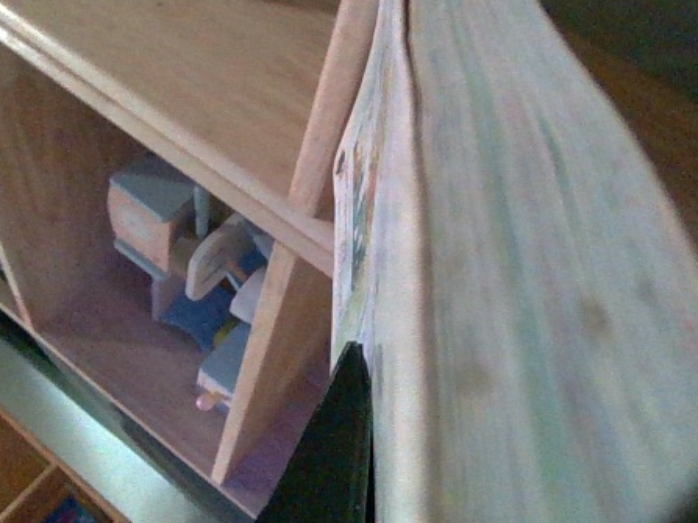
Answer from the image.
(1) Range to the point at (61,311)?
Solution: 882 millimeters
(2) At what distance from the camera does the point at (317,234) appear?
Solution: 327 millimeters
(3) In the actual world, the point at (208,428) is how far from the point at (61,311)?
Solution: 275 millimeters
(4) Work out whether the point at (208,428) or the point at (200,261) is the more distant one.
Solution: The point at (208,428)
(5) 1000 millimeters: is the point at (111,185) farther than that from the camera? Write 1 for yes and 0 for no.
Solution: 0
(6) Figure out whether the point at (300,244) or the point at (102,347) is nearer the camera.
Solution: The point at (300,244)
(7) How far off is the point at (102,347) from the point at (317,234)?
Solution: 642 millimeters
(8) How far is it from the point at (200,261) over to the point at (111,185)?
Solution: 112 millimeters
